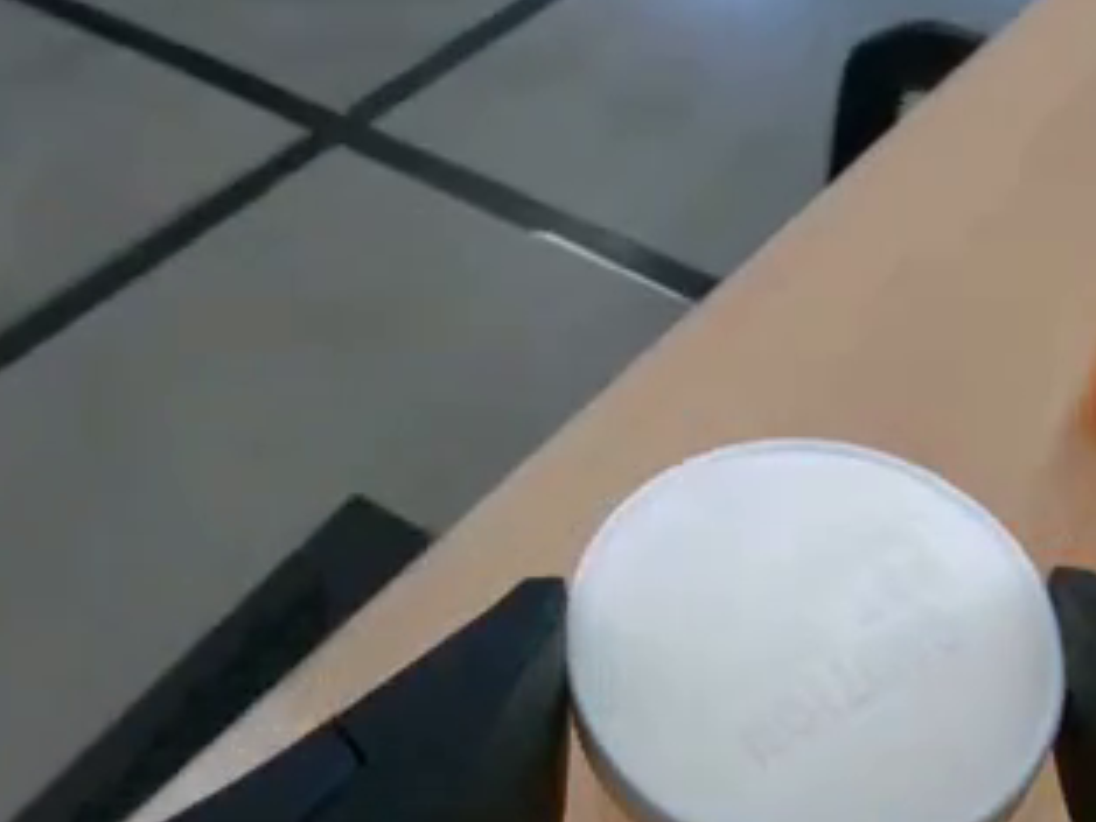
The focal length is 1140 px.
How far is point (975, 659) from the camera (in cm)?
9.7
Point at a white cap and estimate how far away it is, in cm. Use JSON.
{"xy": [810, 617], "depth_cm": 10.0}
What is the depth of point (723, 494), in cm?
10.8
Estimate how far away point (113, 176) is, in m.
1.913
